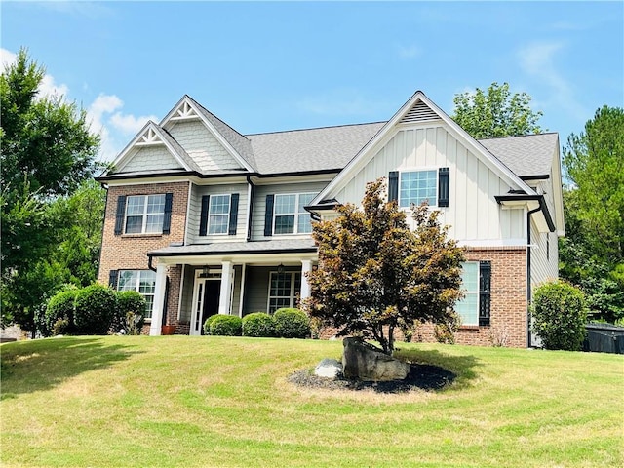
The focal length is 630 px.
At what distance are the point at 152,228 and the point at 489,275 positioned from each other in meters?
13.3

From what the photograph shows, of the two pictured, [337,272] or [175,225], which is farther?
[175,225]

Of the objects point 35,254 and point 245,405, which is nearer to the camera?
point 245,405

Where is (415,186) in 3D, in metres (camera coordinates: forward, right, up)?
(20.27, 3.34, 1.52)

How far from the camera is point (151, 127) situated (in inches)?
1014

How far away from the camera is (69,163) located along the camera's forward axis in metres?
17.6

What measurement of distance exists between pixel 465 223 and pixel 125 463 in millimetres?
13132

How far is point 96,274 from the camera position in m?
31.9

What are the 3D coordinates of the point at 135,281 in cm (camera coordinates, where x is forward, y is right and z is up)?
(2462, -692, -185)

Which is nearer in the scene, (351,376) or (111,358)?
(351,376)

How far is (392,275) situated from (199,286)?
43.4 feet

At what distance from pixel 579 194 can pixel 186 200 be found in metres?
22.9

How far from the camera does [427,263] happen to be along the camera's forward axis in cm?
1263

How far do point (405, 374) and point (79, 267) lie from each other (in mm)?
22339

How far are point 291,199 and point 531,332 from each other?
1040 centimetres

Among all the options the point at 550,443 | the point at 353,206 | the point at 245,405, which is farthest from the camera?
the point at 353,206

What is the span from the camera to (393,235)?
12.9 meters

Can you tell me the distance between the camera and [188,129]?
86.7 ft

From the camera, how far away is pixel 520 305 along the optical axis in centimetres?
1825

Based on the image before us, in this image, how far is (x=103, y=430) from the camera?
35.2 ft

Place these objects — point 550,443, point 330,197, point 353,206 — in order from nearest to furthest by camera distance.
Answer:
point 550,443
point 353,206
point 330,197

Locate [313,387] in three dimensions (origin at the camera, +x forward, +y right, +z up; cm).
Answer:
(1228, 3, -299)

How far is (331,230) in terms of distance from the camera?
44.0ft
